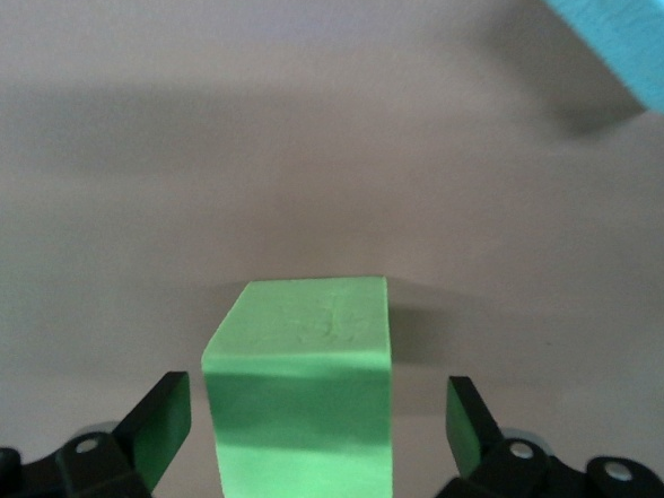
- fingertips → the light blue block at [635, 7]: 151 mm
